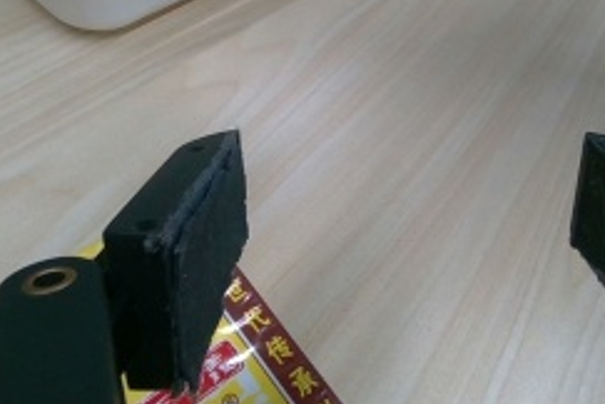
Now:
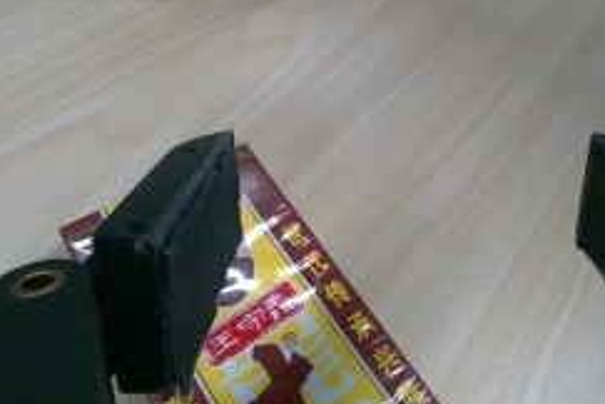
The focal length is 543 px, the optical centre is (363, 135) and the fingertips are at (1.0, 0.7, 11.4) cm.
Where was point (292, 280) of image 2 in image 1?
[232, 338]
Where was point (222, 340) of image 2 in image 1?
out of view
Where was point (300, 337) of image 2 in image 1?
[241, 399]
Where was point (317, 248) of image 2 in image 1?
[258, 302]
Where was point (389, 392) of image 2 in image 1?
out of view
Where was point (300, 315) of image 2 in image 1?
[240, 375]
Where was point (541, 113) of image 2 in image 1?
[484, 147]
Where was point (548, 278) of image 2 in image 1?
[494, 314]
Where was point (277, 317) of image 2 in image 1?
[217, 379]
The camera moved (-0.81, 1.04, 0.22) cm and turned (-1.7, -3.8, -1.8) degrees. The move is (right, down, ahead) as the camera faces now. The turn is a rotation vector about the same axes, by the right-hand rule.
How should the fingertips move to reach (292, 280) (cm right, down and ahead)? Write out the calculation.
Match in image 1: (232, 338)
Lens distortion: small
Without the rotation = (232, 338) rotated by (1.7, 3.8, 1.8) degrees = (265, 314)
Disparity in y = 314 - 280 = 34 px
Pixels from centre = 314 - 135 = 179 px
Depth = (focal length * move down - pixels from centre * move ahead) / disparity = (543 * 1.04 - 179 * 0.22) / 34 = (564.72 - 39.38) / 34 = 525.34 / 34 = 15.5 cm
Right of the camera = (x - centre x) * depth / focal length = (292 - 363) * 15.5 / 543 = -2.0 cm
Down from the camera = (y - centre y) * depth / focal length = (280 - 135) * 15.5 / 543 = 4.1 cm
From the fingertips = (right, down, depth) - fingertips = (-2.0, 4.1, 15.5) - (1.0, 0.7, 11.4) = (-3.0, 3.4, 4.1) cm
Between the fingers? no
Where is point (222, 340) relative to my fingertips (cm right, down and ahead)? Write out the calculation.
Match in image 1: out of view, so can't triangulate
Depth ~ 13.9 cm
Right of the camera = (x - centre x) * depth / focal length = (222 - 363) * 13.9 / 543 = -3.6 cm
Down from the camera = (y - centre y) * depth / focal length = (340 - 135) * 13.9 / 543 = 5.2 cm
From the fingertips = (right, down, depth) - fingertips = (-3.6, 5.2, 13.9) - (1.0, 0.7, 11.4) = (-4.6, 4.5, 2.5) cm
Between the fingers? no
